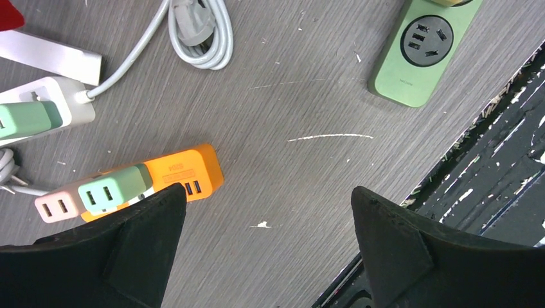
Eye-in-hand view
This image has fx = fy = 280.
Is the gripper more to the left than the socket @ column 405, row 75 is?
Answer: yes
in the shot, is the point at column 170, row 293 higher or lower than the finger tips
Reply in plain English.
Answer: In the shot, the point at column 170, row 293 appears lower than the finger tips.
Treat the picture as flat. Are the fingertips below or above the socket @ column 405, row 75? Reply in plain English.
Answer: In the picture, the fingertips are below the socket @ column 405, row 75.
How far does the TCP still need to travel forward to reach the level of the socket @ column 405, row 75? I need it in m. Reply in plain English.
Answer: Roughly 0.103 m.
